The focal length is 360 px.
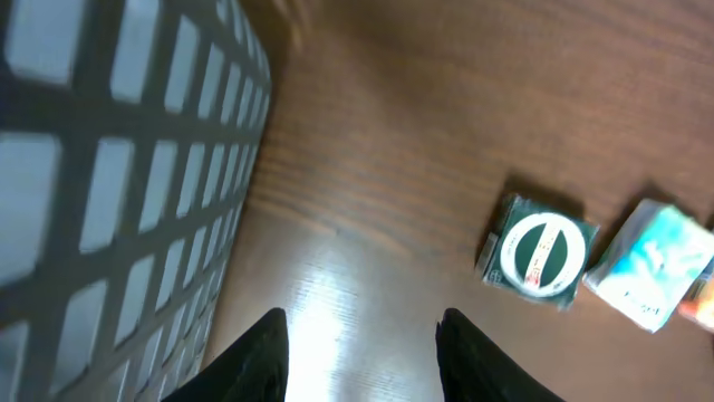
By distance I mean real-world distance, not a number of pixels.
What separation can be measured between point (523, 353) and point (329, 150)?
0.22m

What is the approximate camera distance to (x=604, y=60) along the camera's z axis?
25.5cm

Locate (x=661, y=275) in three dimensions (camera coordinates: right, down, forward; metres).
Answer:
(0.202, 0.049, 0.239)

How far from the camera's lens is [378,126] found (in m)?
0.27

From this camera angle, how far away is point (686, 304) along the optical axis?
25.4 centimetres

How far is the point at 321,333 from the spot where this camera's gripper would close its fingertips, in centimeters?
20.3

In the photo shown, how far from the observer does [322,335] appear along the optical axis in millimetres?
284

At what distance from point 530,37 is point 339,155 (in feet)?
0.52

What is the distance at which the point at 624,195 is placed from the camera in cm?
26.6

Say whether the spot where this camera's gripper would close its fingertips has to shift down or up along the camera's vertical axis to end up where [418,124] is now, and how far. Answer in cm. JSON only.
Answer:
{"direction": "up", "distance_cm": 9.0}

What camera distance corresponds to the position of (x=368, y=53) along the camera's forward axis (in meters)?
0.26

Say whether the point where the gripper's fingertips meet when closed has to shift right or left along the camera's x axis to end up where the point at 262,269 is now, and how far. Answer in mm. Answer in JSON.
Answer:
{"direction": "left", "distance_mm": 74}

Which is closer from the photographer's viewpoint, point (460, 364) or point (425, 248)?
point (460, 364)

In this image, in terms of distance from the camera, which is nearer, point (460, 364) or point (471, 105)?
point (460, 364)

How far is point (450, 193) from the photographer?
0.27 meters

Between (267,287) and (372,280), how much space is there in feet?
0.27

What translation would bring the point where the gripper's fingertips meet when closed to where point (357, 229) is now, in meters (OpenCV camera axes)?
(0.000, -0.013, 0.179)

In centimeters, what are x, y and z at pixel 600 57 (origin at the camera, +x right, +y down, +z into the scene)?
(17.1, -10.2, 25.5)

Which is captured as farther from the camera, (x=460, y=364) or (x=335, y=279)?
(x=335, y=279)

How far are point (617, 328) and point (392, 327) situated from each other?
17.5cm

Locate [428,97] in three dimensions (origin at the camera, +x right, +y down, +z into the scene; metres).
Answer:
(0.050, -0.075, 0.261)

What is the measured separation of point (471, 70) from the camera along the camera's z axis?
0.26m

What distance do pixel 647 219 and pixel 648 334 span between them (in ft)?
0.33

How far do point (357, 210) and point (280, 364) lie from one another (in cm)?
18.7

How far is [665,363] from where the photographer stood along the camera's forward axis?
0.28m
